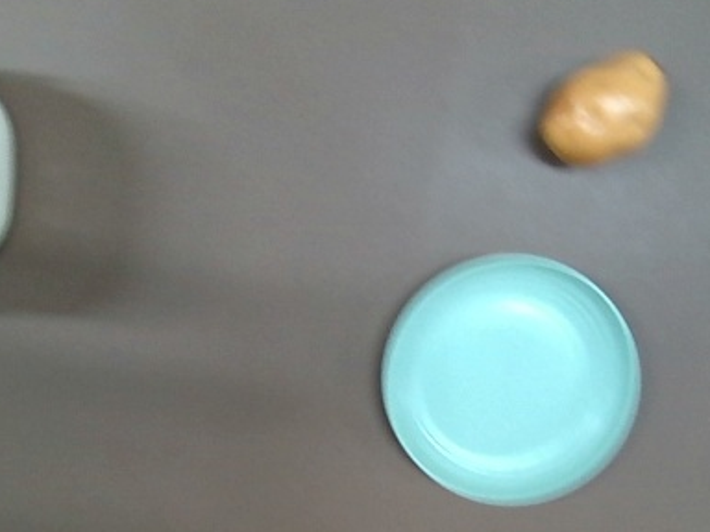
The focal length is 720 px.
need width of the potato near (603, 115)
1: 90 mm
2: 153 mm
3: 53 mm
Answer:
1: 90 mm
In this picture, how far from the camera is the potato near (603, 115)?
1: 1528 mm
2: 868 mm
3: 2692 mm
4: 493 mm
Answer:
4: 493 mm
